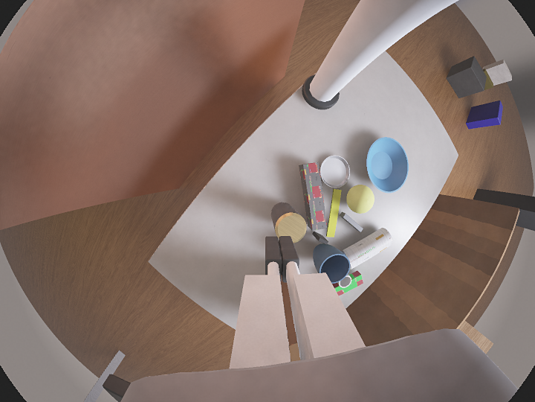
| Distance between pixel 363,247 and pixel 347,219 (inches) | 3.2 |
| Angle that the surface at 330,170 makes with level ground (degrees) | 0 |
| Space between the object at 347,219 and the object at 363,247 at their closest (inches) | 0.8 |
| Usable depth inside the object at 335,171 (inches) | 0.4 |
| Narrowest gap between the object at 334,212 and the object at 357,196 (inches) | 0.6 |
